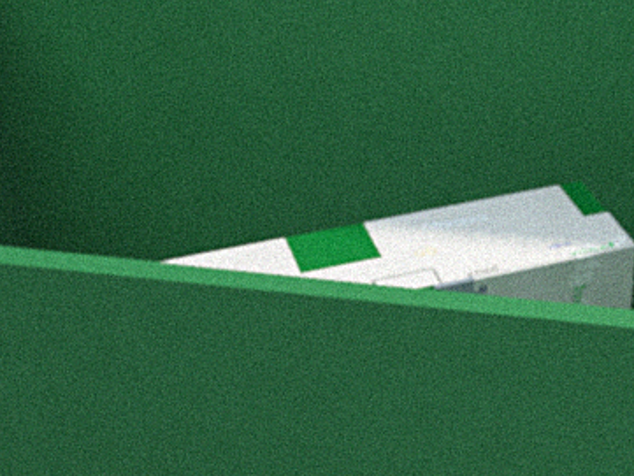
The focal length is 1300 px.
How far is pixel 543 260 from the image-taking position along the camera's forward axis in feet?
1.143

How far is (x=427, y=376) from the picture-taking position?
0.689 ft

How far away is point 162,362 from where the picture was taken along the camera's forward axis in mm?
223

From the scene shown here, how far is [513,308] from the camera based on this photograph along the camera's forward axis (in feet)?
0.658

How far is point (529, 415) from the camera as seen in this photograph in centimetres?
20.9

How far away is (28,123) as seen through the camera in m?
0.450

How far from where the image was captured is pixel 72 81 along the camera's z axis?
1.429 feet

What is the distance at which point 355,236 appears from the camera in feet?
1.194

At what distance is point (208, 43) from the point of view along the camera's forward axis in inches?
16.31
